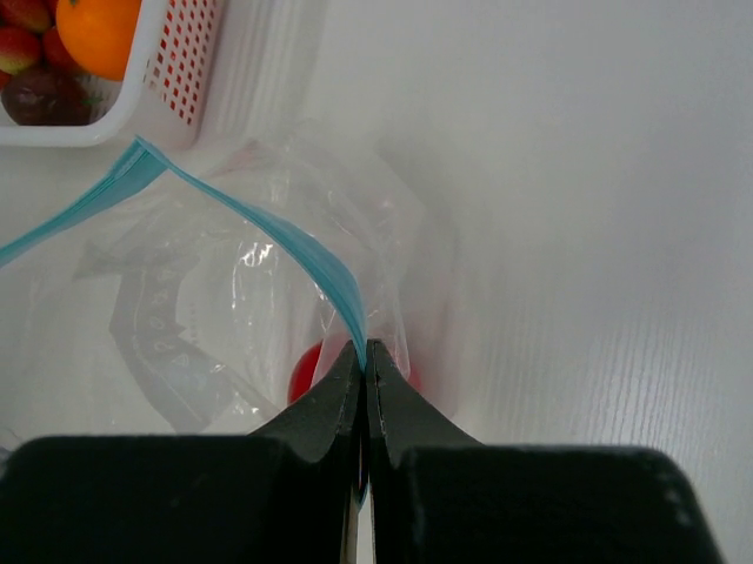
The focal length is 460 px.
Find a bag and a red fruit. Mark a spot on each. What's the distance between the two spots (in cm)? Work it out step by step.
Bag: at (166, 302), depth ≈ 37.4 cm
Red fruit: at (21, 49), depth ≈ 38.7 cm
Gap in the image plane ≈ 25.0 cm
Depth gap = 38.7 − 37.4 = 1.3 cm
Distance = √(gap in the image plane² + depth gap²) = √(25.0² + 1.3²) = 25.0 cm
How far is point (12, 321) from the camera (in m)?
0.43
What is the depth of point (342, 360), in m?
0.12
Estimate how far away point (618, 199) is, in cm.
28.8
